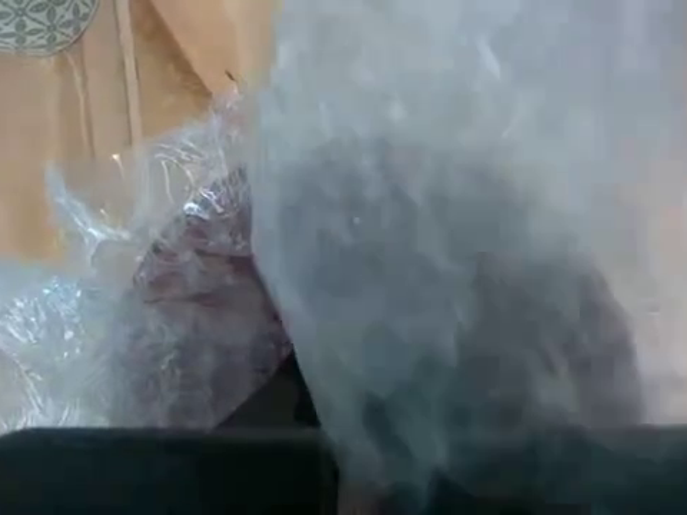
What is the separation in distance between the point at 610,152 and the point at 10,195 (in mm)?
234

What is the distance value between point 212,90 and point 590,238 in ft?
0.489

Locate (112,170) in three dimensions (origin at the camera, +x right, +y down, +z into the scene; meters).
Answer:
(-0.092, -0.034, 0.179)

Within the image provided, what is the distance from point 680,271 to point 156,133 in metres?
0.196

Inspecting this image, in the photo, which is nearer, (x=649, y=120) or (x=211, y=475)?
(x=211, y=475)

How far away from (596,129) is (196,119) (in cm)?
14.4

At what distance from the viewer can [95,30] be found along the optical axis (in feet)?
0.580

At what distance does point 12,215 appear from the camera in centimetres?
18.6

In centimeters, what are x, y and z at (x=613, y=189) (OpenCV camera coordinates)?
(9.5, -2.4, 16.9)

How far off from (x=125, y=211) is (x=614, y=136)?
181 millimetres

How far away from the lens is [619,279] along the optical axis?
172 mm

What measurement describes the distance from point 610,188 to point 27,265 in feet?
0.745

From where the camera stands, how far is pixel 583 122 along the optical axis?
0.550 ft

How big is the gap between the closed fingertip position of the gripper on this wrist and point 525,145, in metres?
0.104

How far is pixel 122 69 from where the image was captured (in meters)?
0.176

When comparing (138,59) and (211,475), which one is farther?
(138,59)

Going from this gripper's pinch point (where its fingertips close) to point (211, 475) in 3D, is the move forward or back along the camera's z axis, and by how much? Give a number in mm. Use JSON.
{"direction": "back", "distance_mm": 76}

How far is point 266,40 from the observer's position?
16.9 centimetres

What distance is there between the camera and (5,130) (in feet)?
0.603

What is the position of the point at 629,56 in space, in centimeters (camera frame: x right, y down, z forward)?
(9.6, -6.8, 16.1)

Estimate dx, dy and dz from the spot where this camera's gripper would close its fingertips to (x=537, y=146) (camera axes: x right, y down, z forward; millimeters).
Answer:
(65, -59, 60)

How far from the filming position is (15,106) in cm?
18.2

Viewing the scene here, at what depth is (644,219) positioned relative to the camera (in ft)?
0.552

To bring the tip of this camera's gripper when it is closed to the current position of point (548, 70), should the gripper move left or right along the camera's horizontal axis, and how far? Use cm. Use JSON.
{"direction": "right", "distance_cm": 6.7}

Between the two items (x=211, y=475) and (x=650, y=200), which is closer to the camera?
(x=211, y=475)
